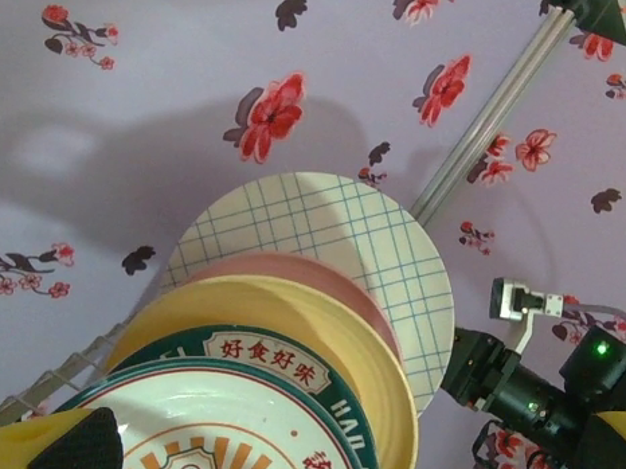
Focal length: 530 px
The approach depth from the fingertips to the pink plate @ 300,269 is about 245 mm.
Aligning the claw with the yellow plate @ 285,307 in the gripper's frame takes 41 mm left and 123 mm down.
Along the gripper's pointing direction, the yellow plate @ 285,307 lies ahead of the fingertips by 194 mm.
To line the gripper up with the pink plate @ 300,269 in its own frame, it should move 37 mm left and 128 mm down.
